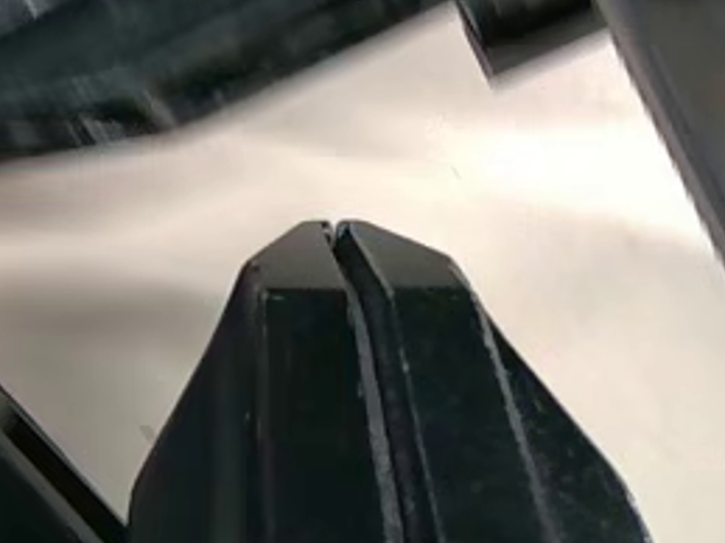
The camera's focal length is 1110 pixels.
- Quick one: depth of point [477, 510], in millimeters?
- About 64 mm.
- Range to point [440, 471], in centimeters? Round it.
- About 7 cm.
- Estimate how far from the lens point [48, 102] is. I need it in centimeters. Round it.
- About 9 cm.
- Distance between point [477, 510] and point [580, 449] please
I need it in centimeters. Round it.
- About 1 cm.
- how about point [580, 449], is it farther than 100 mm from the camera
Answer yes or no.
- No.
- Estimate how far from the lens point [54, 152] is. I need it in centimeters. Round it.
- About 10 cm.
